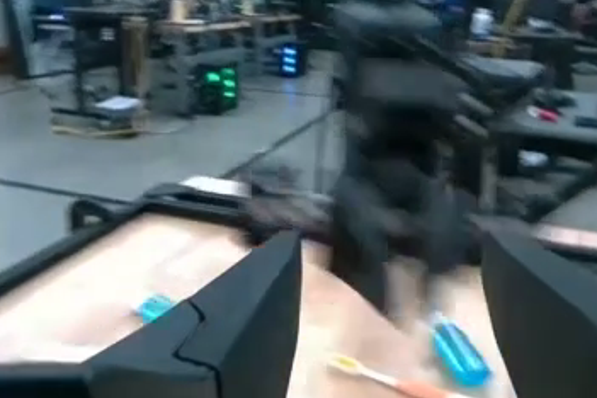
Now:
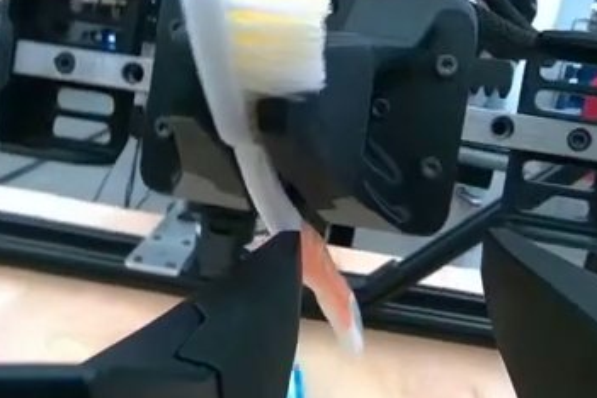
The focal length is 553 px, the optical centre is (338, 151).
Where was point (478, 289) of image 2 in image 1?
[586, 241]
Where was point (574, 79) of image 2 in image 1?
moved
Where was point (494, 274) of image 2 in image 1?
on the gripper
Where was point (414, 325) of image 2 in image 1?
hidden
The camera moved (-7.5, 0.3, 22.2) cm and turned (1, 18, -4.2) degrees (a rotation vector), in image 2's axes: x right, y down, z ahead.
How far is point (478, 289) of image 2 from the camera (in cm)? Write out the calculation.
In image 1: (586, 241)
Lens distortion: small
Corrected for the turn = (586, 241) rotated by (-1, -18, 4.2) degrees = (391, 254)
Shift in x = 391 − 478 = -87 px
Pixels from centre = 391 − 338 = 53 px
Depth = (focal length × move right − pixels from centre × move ahead) / shift = (553 × (-7.5) − 53 × 22.2) / (-87) = (-4147.5 − 1176.6) / (-87) = -5324.1 / (-87) = 61.2 cm
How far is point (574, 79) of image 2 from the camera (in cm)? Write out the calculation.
In image 1: it moved, so can't triangulate
Depth by eye ≈ 14.1 cm
